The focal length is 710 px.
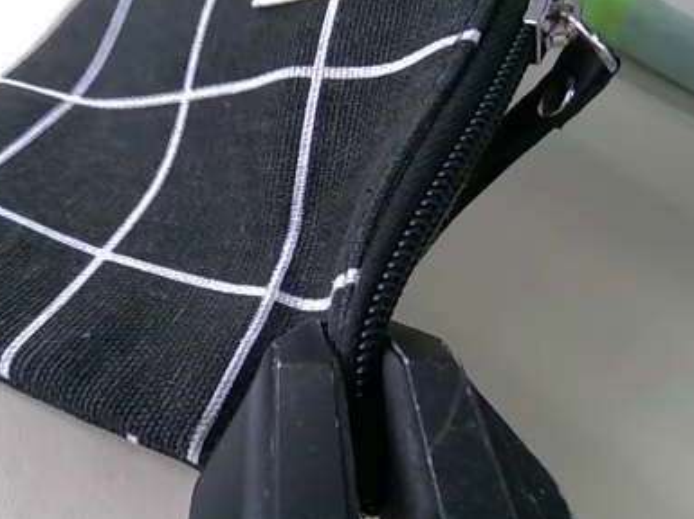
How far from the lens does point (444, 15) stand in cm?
11.5

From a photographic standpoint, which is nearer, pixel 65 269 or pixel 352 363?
pixel 352 363

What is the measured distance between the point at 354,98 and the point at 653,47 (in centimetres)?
17.7

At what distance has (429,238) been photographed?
0.090 meters

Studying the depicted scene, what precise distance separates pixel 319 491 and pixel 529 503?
0.019 meters

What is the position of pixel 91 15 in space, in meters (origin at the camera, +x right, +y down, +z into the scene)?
(-0.065, -0.062, 0.180)

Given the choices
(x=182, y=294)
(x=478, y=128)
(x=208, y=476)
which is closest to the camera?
(x=208, y=476)

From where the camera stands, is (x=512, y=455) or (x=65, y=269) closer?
(x=512, y=455)

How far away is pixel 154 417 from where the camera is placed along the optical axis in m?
0.113

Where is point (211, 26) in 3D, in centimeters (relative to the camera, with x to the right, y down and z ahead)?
(-2.9, -5.0, 15.5)

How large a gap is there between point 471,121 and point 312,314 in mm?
36

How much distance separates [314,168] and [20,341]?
0.206 feet

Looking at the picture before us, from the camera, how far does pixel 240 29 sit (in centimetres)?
14.9

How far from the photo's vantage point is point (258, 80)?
5.52 inches

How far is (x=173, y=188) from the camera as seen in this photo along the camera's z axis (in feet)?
0.464

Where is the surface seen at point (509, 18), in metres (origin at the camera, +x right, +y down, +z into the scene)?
(0.023, -0.035, 0.107)

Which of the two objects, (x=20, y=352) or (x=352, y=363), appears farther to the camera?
(x=20, y=352)

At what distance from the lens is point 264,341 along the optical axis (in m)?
0.114

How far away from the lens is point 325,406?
0.072 metres

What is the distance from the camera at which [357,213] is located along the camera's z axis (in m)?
0.104

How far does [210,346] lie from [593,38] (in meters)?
0.075

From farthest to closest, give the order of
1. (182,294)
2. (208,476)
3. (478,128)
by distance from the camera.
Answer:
(182,294) → (478,128) → (208,476)
